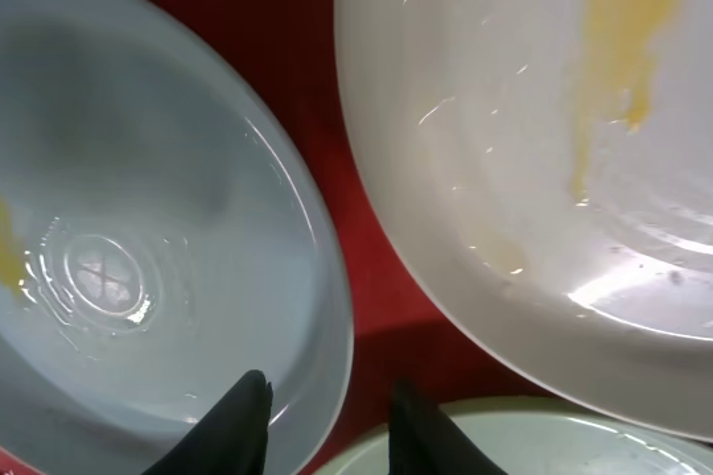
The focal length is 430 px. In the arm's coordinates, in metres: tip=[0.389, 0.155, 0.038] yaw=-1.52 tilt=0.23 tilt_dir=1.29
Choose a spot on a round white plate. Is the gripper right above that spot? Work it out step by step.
Round white plate: pixel (547, 116)
Spot straight below the gripper: (353, 308)
Gap right in the image: about 0.044 m
Gap up in the image: about 0.058 m
Image right, in the arm's axes = (cos(yaw), sin(yaw)) = (cos(-1.52), sin(-1.52)) = (0.051, -0.999)
Image up, in the arm's axes = (-sin(yaw), cos(yaw)) = (0.999, 0.051)
Move = gap right * image right + gap up * image up = 0.044 * (0.051, -0.999) + 0.058 * (0.999, 0.051) = (0.060, -0.041) m
New position = tip + move = (0.389, 0.155) + (0.060, -0.041) = (0.449, 0.114) m
Distance to move = sqrt(0.060^2 + (-0.041)^2) = 0.073 m
Lined up (within 0.02 m)? 0.073 >= 0.02, so no
